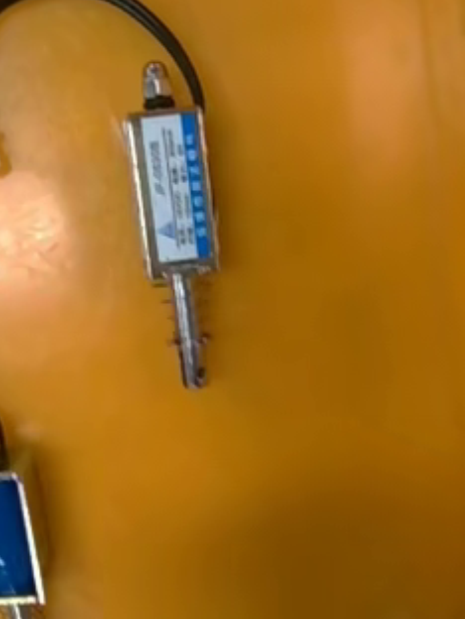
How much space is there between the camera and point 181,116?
145mm

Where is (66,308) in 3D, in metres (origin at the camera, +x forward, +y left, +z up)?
(0.162, 0.035, 0.000)

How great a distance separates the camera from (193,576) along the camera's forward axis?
172mm

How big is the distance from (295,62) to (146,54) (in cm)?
3.0

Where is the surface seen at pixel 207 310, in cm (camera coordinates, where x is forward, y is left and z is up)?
(16.6, 0.5, -0.1)

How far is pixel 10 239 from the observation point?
159 millimetres

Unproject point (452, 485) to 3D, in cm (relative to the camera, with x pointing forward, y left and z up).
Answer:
(17.7, -5.0, -4.0)

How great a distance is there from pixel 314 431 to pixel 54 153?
3.15 inches

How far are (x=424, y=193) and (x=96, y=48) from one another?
7.2cm

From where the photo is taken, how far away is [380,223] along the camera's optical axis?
168 mm

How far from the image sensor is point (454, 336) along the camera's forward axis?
0.17 metres

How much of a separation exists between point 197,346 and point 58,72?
60 mm

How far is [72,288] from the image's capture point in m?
0.16

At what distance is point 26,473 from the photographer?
154mm

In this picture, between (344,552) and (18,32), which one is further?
(344,552)

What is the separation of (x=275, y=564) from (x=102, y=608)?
0.04m

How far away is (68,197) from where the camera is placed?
16.0cm

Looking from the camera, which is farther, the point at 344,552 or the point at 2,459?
the point at 344,552

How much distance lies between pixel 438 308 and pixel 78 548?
0.10 meters

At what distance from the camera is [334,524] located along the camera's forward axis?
175 millimetres
